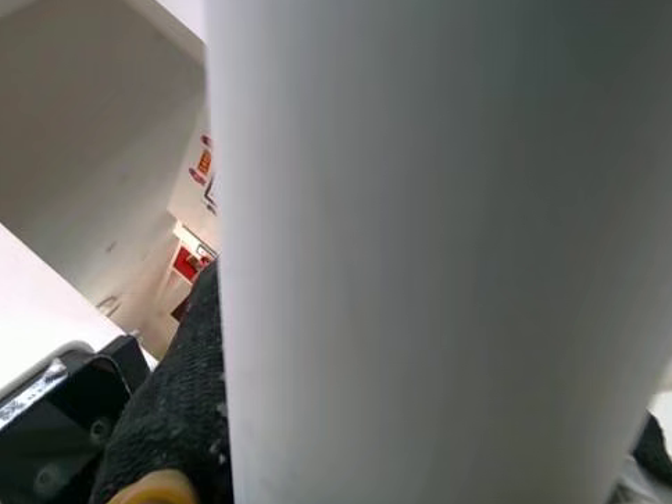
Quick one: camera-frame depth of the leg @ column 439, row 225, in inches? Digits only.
1.8

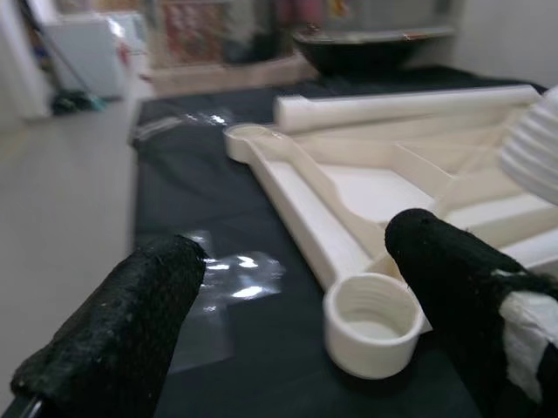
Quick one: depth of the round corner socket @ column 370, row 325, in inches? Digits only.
8.2

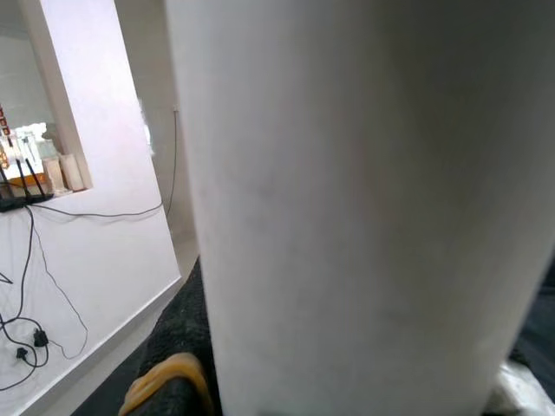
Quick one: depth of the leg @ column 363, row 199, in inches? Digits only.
1.8

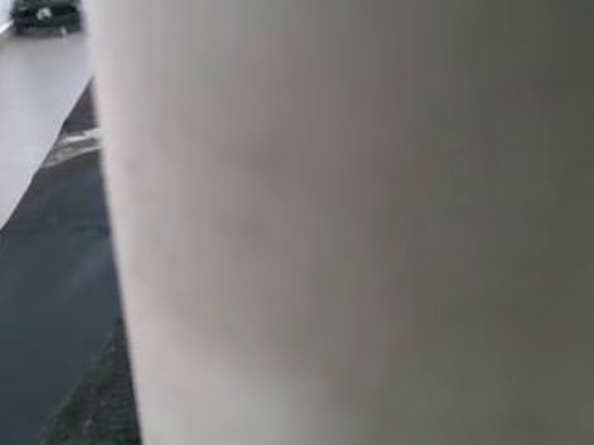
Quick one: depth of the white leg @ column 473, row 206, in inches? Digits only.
1.8

